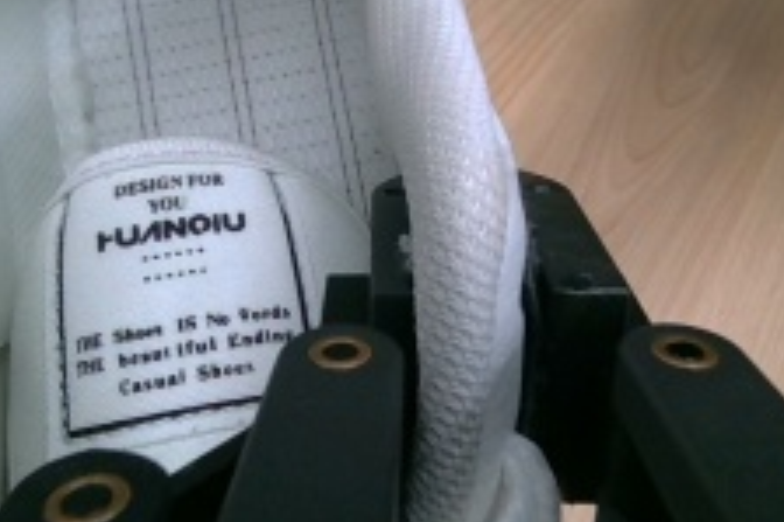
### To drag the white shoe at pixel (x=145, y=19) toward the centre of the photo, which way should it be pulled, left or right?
Right.

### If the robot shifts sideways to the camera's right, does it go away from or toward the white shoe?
Away from.

